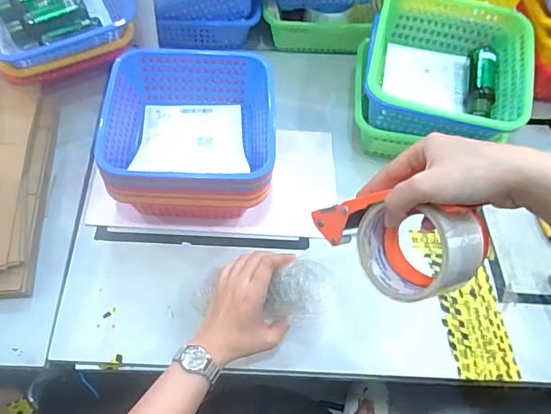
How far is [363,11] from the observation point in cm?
91.2

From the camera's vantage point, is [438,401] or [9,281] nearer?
[9,281]

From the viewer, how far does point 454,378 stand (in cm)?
57.1

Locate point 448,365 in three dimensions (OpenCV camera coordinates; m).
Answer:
(0.214, 0.202, 0.578)

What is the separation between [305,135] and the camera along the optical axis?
0.76 metres

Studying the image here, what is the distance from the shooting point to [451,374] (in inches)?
22.54

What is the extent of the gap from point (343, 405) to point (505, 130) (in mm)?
851

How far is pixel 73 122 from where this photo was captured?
73.0 centimetres

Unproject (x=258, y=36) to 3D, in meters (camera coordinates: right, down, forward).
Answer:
(-0.039, -0.320, 0.856)

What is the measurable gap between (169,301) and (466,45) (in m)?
0.62

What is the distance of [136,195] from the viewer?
56.5cm

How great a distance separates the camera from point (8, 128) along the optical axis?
1.991ft

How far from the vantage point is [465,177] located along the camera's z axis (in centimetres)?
32.5

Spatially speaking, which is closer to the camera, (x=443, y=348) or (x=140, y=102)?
(x=443, y=348)

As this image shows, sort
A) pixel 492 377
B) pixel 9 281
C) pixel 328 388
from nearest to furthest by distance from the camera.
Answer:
pixel 9 281 → pixel 492 377 → pixel 328 388

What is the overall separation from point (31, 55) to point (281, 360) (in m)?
0.56

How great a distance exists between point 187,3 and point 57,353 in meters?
0.58

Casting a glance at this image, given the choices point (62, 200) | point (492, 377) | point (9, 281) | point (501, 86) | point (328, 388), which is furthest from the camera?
point (328, 388)

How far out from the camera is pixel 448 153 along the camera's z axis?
13.71 inches

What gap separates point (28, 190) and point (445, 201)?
1.760 feet

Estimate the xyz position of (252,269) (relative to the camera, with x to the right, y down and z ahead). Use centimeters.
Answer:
(-2.8, 6.9, 48.0)

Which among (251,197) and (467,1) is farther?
(467,1)

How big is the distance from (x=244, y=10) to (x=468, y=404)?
1.17 meters
